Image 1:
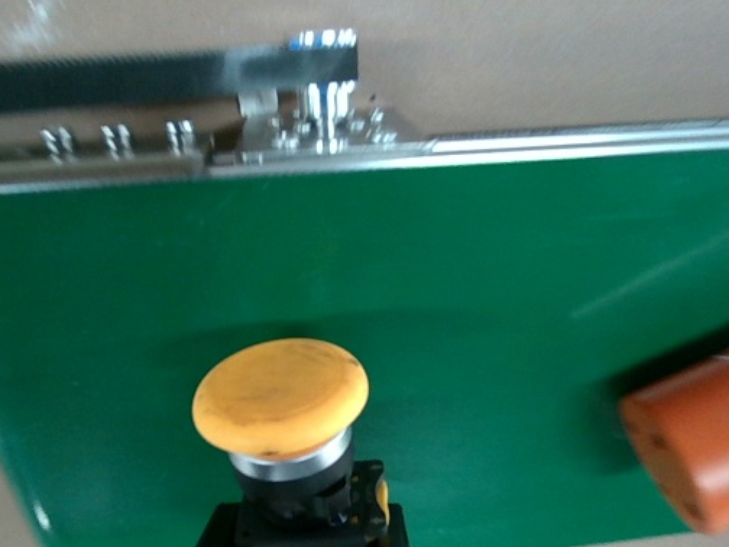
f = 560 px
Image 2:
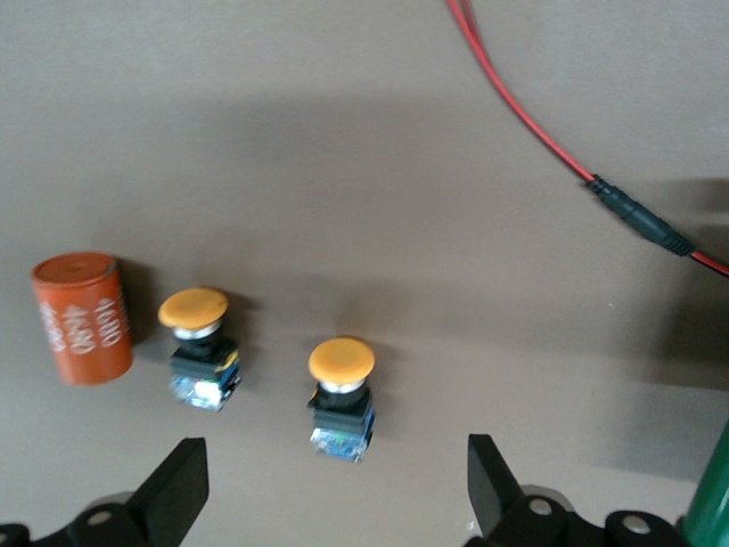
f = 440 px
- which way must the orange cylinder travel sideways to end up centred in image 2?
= right
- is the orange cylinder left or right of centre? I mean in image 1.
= right
